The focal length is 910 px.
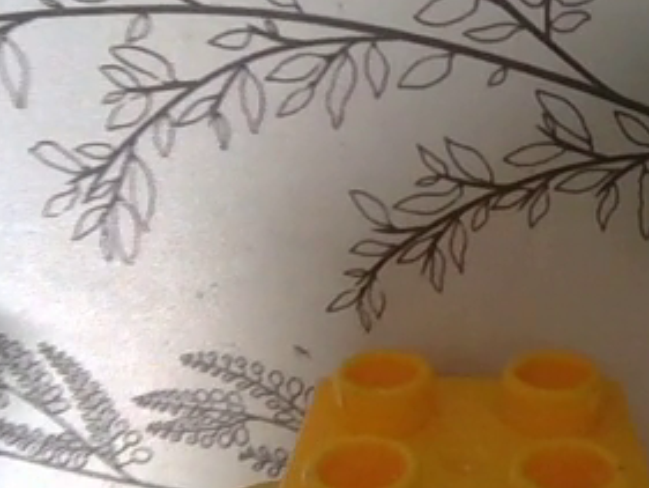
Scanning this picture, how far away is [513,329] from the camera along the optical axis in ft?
0.311

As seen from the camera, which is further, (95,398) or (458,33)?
(95,398)

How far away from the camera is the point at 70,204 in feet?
0.331

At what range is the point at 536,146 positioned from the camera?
88 mm

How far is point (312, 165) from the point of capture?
0.094 meters

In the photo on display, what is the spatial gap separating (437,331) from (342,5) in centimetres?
3.5

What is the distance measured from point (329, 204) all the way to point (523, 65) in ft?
0.081

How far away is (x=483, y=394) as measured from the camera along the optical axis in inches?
3.56

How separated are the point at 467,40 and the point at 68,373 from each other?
0.191 ft

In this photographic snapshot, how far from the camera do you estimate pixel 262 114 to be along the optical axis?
0.306 ft

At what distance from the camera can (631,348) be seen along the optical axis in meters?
0.093

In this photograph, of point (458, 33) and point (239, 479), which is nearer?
point (458, 33)

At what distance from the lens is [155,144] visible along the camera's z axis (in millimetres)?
97

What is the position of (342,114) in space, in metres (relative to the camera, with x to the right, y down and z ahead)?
(0.002, -0.013, 0.091)

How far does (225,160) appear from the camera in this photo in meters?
0.096

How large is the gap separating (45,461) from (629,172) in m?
0.074

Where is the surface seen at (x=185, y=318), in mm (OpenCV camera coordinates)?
(-15, 8, 102)

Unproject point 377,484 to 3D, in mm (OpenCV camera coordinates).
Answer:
(5, 20, 76)

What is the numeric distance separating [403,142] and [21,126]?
0.040 m
